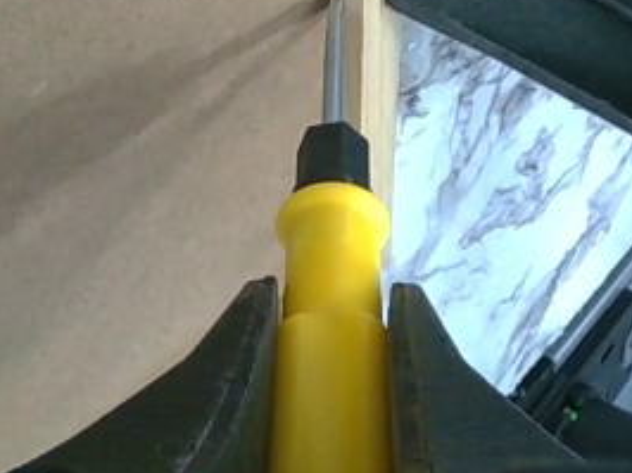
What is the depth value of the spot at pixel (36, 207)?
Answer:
167 millimeters.
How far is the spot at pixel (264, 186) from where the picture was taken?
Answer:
217 millimeters.
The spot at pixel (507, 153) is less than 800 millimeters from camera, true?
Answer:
Yep.
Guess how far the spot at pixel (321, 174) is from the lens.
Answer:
155 millimeters.
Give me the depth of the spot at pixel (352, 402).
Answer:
119 millimeters.
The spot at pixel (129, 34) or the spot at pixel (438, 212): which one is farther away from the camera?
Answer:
The spot at pixel (438, 212).
